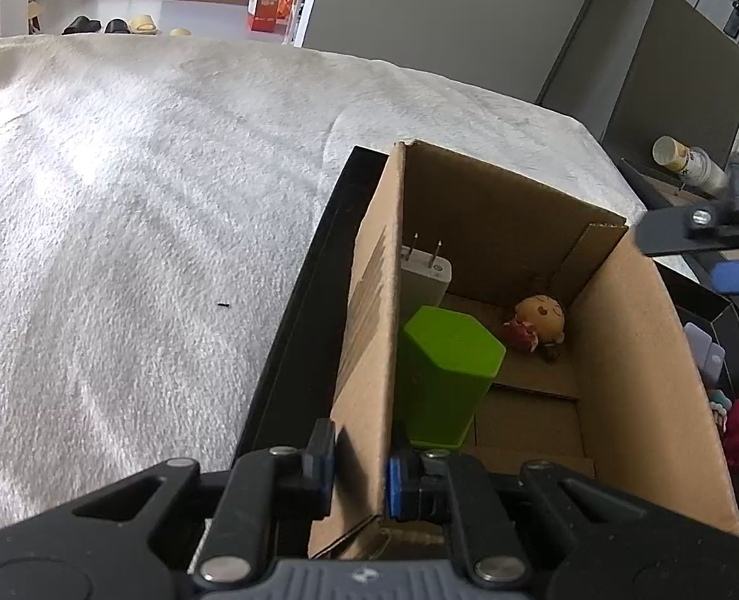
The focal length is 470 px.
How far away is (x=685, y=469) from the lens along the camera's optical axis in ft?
0.514

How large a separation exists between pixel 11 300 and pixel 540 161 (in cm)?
55.7

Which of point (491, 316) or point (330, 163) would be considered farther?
point (330, 163)

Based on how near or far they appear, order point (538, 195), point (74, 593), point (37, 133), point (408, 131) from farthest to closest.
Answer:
point (408, 131) → point (37, 133) → point (538, 195) → point (74, 593)

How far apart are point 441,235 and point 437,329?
0.240ft

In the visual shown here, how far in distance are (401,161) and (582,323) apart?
0.155 metres

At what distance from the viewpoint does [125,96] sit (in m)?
0.405

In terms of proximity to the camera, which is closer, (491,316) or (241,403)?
(241,403)

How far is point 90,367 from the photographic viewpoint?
20.3 cm

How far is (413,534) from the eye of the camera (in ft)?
0.330

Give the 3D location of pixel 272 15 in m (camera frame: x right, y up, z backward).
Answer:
(-0.451, 1.348, -1.870)

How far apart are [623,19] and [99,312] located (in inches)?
63.17

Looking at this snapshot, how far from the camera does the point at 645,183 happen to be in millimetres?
615

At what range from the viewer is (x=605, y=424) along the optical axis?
0.742ft

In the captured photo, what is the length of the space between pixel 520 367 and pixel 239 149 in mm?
288

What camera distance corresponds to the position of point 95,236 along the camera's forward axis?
262mm

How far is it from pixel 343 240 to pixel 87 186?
199mm

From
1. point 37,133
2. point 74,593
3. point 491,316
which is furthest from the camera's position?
point 37,133

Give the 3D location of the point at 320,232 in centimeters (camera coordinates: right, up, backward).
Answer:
(-3.0, 4.2, -28.3)

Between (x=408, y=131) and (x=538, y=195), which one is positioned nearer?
(x=538, y=195)

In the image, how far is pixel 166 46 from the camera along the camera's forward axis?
512 mm

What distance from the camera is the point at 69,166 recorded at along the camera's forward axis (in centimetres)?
30.7

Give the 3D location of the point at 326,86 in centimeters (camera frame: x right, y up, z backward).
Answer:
(-5.2, 26.2, -52.7)
